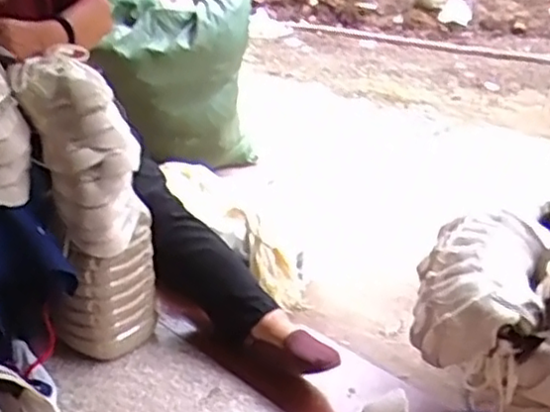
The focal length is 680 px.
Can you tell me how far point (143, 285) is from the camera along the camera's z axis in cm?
137.7

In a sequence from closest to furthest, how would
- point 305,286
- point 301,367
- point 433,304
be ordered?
1. point 433,304
2. point 301,367
3. point 305,286

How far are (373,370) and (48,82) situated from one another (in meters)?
0.797

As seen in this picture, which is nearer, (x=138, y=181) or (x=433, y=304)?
(x=433, y=304)

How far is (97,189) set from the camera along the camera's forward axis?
3.856 feet

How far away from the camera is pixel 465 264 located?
1136mm

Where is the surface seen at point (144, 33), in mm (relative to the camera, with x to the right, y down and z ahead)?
(-415, -549, 2163)

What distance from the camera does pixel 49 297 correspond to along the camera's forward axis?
1.296 m

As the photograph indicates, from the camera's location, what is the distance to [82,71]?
1.207 meters

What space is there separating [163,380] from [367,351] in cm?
43.1

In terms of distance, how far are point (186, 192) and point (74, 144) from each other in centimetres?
56.1

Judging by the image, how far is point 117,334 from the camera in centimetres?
134.7

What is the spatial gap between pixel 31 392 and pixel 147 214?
40.6cm

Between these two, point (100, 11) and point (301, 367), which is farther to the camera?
point (100, 11)

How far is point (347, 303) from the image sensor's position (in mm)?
1606

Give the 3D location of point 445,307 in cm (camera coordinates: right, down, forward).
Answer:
(27.3, 16.3, 109.6)

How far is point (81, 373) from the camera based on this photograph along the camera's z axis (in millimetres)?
1327

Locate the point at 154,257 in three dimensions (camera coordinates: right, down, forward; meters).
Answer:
(-0.247, 0.104, 1.390)

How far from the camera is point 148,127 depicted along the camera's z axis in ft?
7.280

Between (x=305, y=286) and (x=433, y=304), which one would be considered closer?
(x=433, y=304)

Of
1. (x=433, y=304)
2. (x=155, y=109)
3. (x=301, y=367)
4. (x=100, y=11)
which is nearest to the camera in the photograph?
(x=433, y=304)

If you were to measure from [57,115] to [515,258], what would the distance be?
81.4 cm

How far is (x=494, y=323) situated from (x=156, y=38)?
1507 mm
